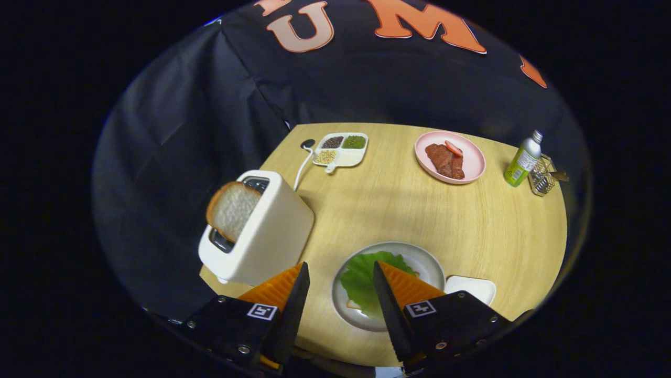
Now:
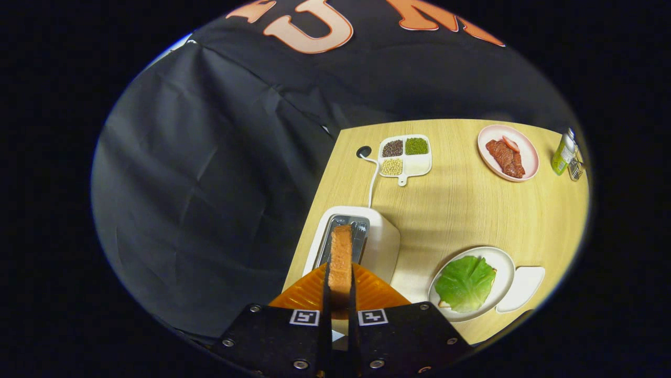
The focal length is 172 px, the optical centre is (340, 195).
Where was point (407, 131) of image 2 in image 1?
[352, 130]
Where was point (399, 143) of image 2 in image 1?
[340, 138]
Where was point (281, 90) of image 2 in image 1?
[258, 81]
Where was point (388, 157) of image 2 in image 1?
[325, 149]
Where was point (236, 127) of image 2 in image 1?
[209, 106]
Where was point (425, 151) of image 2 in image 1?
[361, 147]
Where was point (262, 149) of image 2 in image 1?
[224, 131]
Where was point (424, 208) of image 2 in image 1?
[344, 196]
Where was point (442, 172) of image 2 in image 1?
[371, 166]
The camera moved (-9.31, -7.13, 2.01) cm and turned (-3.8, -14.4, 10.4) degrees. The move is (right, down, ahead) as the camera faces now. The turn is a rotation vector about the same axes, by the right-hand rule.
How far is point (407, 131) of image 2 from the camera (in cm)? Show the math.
Match in image 1: (352, 130)
Lens distortion: too large to triangulate
Depth by eye ≈ 52.0 cm
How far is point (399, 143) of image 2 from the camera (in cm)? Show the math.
Match in image 1: (340, 138)
Lens distortion: too large to triangulate
Depth by eye ≈ 49.4 cm
